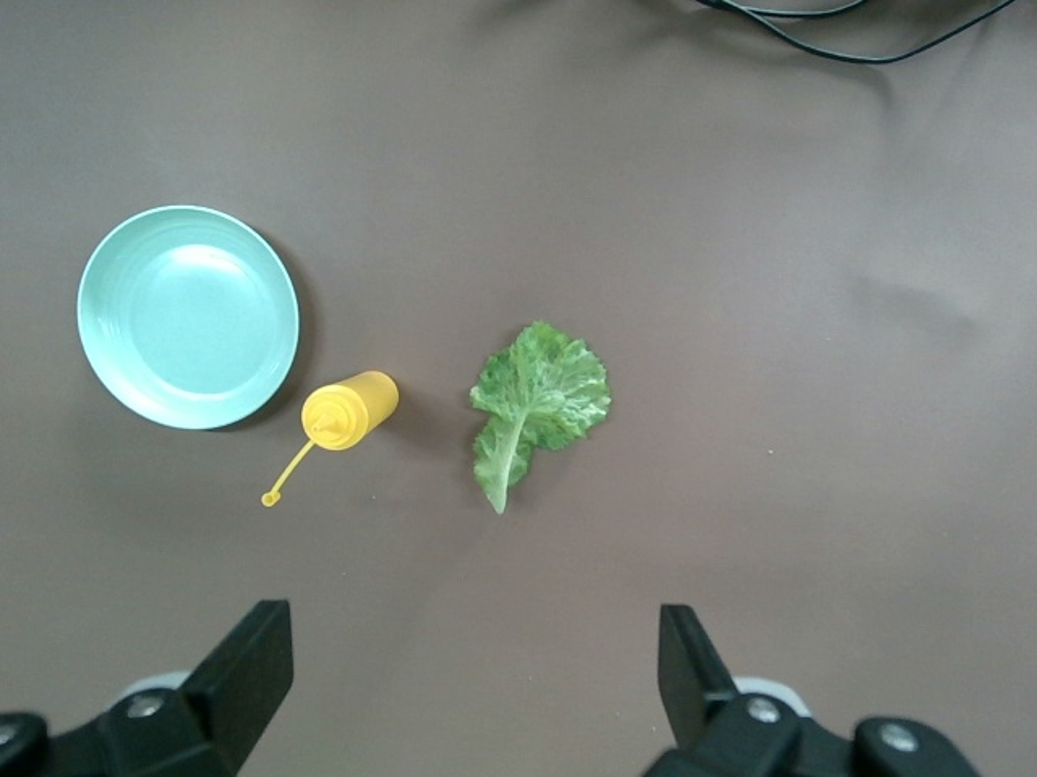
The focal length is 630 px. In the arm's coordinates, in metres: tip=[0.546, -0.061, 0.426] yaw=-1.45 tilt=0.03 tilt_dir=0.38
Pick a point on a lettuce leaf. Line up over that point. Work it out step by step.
Lettuce leaf: pixel (535, 405)
Where the gripper would land: (509, 416)
Offset right in the image ≈ 0.023 m
Offset up in the image ≈ 0.010 m
Image right, in the arm's axes = (cos(yaw), sin(yaw)) = (cos(-1.45), sin(-1.45)) = (0.121, -0.993)
Image up, in the arm's axes = (-sin(yaw), cos(yaw)) = (0.993, 0.121)
Move = offset right × image right + offset up × image up = 0.023 × (0.121, -0.993) + 0.010 × (0.993, 0.121) = (0.013, -0.022) m
New position = tip + move = (0.546, -0.061) + (0.013, -0.022) = (0.559, -0.083) m
Distance to move = √(0.013² + (-0.022)²) = 0.026 m
Already lined up (within 0.02 m)? 0.026 ≥ 0.02, so no
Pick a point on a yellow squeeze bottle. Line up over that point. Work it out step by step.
Yellow squeeze bottle: pixel (349, 408)
Where the gripper would land: (509, 416)
Offset right in the image ≈ -0.111 m
Offset up in the image ≈ 0.024 m
Image right, in the arm's axes = (cos(yaw), sin(yaw)) = (cos(-1.45), sin(-1.45)) = (0.121, -0.993)
Image up, in the arm's axes = (-sin(yaw), cos(yaw)) = (0.993, 0.121)
Move = offset right × image right + offset up × image up = -0.111 × (0.121, -0.993) + 0.024 × (0.993, 0.121) = (0.010, 0.113) m
New position = tip + move = (0.546, -0.061) + (0.010, 0.113) = (0.556, 0.052) m
Distance to move = √(0.010² + 0.113²) = 0.113 m
Already lined up (within 0.02 m)? 0.113 ≥ 0.02, so no
